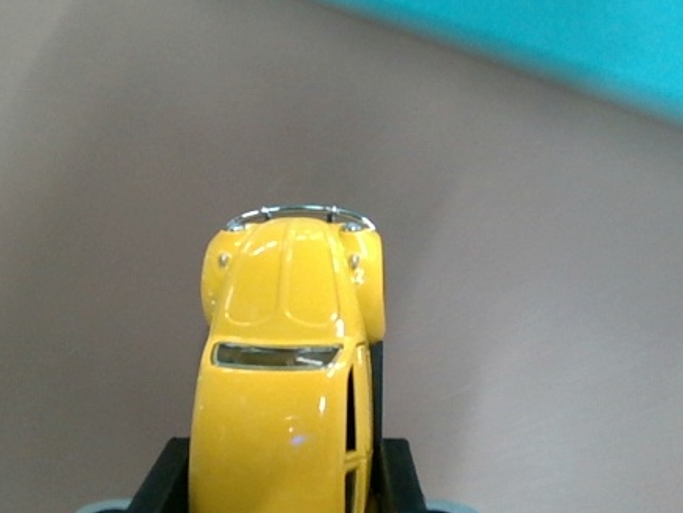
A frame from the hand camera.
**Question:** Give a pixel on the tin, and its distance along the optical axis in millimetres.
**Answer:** I don't see a tin.

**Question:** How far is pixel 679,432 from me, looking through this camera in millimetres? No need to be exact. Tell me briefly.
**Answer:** Pixel 679,432 has a depth from the camera of 222mm.

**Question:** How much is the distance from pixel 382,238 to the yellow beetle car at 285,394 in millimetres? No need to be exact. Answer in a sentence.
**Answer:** As the crow flies, pixel 382,238 to the yellow beetle car at 285,394 is 137mm.

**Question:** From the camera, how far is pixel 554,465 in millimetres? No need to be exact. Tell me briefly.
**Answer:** Pixel 554,465 is at a depth of 224mm.

